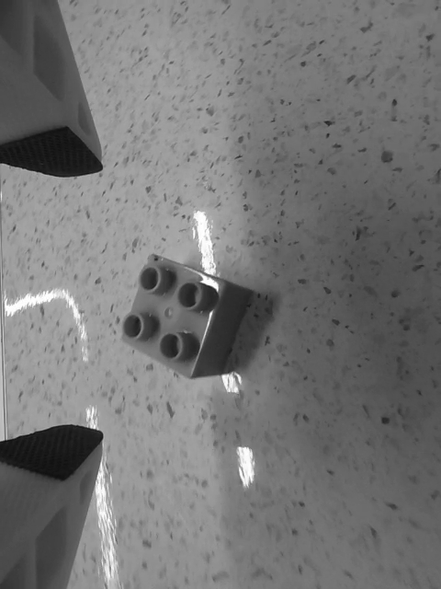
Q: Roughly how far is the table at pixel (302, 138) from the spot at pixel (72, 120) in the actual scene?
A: It's about 7.8 cm.
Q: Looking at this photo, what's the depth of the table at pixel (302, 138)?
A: 12.1 cm, roughly.
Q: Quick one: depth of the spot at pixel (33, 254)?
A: Its depth is about 18.1 cm.
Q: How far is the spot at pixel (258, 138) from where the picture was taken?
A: 12.9 cm.
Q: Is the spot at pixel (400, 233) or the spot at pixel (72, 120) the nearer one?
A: the spot at pixel (72, 120)
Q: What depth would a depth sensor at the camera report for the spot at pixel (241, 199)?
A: 12.9 cm from the camera.
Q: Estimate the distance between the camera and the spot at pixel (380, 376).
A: It's roughly 10.0 cm from the lens.
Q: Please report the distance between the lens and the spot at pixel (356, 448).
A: Looks like 10.1 cm.
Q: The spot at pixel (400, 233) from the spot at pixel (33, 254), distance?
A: Estimated: 16.6 cm.
